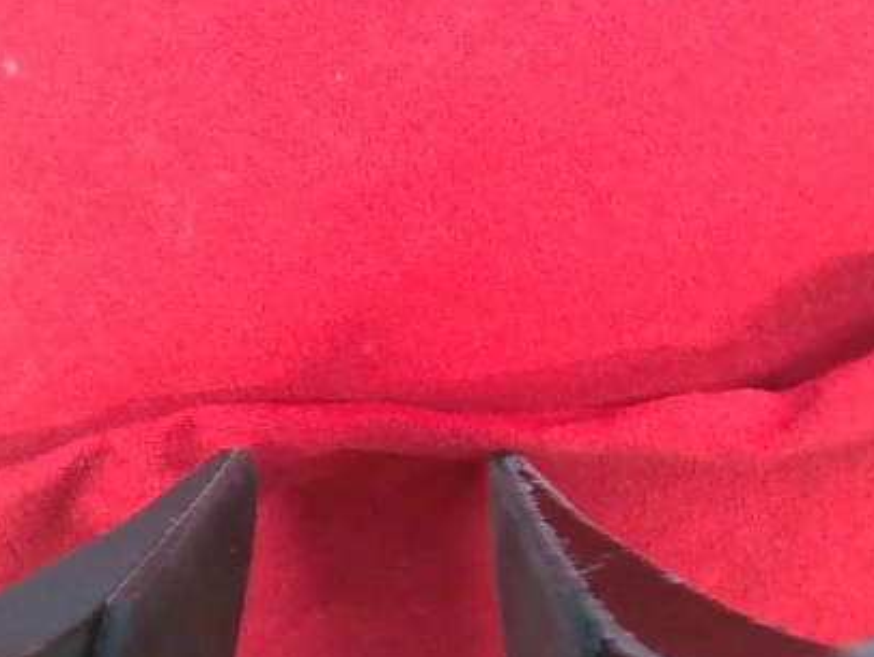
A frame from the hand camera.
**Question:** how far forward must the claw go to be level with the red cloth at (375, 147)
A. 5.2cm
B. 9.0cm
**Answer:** A.

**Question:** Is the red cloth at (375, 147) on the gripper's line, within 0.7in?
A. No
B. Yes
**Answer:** A.

